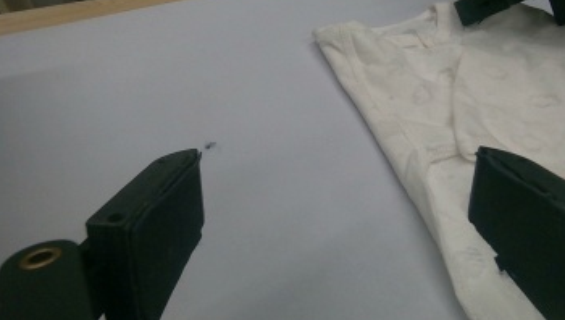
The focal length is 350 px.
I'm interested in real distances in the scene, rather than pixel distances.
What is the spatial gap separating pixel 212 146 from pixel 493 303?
15.7 centimetres

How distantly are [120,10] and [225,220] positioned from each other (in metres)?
0.30

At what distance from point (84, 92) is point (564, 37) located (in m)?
0.37

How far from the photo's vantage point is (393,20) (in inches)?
12.28

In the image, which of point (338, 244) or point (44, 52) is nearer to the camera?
point (338, 244)

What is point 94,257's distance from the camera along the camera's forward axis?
0.07 m

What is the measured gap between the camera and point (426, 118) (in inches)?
8.51

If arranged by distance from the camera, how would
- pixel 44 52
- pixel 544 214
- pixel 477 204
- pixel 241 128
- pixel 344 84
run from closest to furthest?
pixel 544 214
pixel 477 204
pixel 241 128
pixel 344 84
pixel 44 52

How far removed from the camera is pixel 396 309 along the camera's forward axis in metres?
0.14

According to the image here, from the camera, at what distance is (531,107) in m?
0.22

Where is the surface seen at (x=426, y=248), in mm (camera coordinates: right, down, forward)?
(67, 41, 159)

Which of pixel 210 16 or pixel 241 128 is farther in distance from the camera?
pixel 210 16

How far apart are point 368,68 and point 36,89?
9.10 inches

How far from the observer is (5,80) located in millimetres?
251

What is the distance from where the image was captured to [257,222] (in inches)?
6.72

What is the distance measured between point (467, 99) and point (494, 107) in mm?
18

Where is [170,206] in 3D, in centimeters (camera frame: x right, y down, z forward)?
(-2.5, 1.0, 7.9)

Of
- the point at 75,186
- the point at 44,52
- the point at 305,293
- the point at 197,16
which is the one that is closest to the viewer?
the point at 305,293

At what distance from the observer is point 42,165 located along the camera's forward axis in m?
0.20

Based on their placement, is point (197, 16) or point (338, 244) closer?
point (338, 244)

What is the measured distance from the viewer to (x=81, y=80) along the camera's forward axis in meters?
0.25

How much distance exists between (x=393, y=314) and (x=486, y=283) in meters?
0.04

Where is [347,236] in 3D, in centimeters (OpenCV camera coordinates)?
(3.1, 3.6, 16.4)
